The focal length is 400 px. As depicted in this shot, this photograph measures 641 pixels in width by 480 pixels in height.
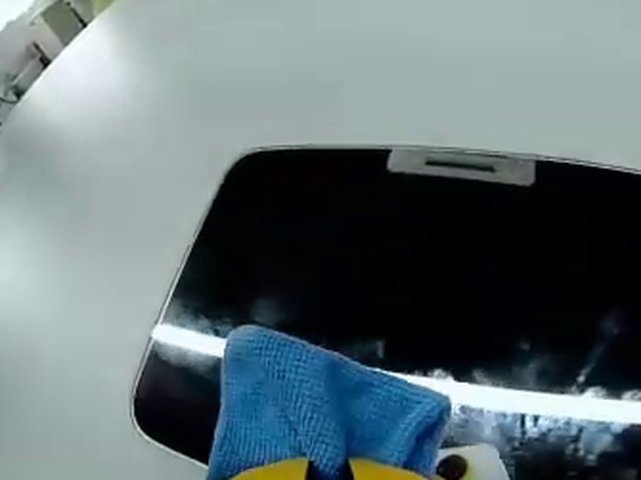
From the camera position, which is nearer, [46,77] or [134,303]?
[134,303]

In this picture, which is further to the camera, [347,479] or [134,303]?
[134,303]

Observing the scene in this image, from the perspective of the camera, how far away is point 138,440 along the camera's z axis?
0.16m

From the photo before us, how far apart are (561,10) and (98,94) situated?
47.5 centimetres

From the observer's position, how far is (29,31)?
3.34 metres

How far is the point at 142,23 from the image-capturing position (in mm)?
514

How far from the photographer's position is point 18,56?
3.35m

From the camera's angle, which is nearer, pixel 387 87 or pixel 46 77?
pixel 387 87

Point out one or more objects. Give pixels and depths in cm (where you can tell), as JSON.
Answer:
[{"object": "dark rectangular mirror", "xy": [439, 293]}, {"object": "round white table", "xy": [439, 27], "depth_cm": 25.7}, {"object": "blue cleaning cloth", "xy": [314, 406], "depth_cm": 11.0}]

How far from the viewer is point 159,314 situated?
186 mm

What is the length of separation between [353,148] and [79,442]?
21.2 centimetres

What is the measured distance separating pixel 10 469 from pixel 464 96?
0.36 m

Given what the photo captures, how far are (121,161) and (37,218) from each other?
0.11 meters

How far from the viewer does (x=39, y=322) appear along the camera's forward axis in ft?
0.73

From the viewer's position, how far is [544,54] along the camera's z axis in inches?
8.35

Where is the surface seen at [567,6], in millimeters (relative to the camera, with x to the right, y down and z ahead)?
(198, -194, 240)

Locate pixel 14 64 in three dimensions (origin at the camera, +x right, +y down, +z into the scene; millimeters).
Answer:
(-3472, -2167, 3336)

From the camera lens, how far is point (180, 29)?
0.42 m
